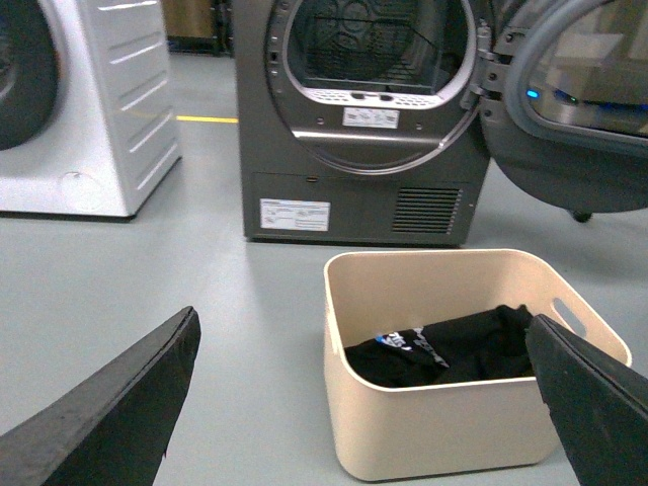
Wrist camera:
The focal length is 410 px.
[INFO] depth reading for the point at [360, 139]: 93.1 cm
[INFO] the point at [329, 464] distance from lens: 57.1 cm
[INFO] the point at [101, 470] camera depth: 6.4 cm
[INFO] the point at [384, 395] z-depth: 42.8 cm
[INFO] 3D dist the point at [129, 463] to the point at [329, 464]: 56.9 cm
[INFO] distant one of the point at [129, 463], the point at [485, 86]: the point at [485, 86]
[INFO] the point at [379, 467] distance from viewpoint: 52.4 cm
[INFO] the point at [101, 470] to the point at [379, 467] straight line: 53.4 cm
